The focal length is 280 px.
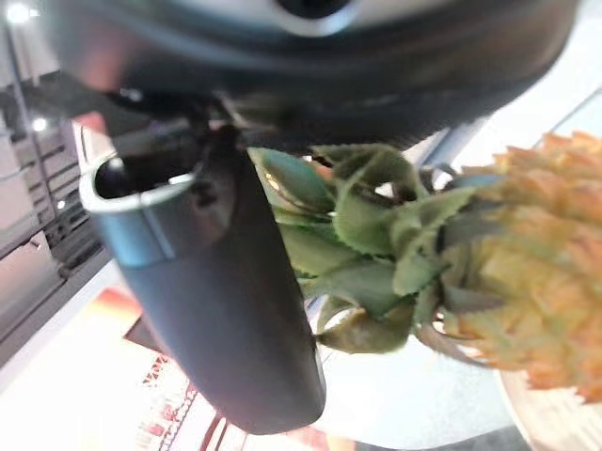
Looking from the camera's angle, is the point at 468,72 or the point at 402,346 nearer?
the point at 468,72

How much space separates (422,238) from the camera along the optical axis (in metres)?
0.080

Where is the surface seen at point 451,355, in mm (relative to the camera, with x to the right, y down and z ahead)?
(55, 44, 102)

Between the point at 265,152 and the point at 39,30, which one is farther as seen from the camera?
the point at 265,152

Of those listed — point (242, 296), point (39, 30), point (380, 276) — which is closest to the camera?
point (39, 30)

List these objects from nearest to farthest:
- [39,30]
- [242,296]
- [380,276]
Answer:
[39,30], [242,296], [380,276]

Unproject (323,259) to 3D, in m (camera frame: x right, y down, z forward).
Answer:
(0.008, 0.009, 0.099)

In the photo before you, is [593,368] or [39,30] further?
[593,368]

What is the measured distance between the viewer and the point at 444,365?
0.211 meters

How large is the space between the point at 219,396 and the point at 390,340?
0.057 m

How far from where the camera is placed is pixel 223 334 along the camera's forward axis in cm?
7.3

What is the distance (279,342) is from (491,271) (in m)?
0.064

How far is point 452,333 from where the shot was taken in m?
0.096

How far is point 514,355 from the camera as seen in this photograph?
92 millimetres

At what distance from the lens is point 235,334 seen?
0.073 meters

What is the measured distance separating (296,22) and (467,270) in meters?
0.080

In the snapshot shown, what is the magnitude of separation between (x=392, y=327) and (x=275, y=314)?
44mm

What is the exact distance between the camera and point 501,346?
0.297 feet

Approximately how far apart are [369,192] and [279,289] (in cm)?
4.3

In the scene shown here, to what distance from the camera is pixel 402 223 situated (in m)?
0.084

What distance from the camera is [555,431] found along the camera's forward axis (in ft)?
0.432

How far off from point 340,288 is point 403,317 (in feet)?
0.076

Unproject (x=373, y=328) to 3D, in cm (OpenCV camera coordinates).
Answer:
(2.6, 3.3, 9.7)
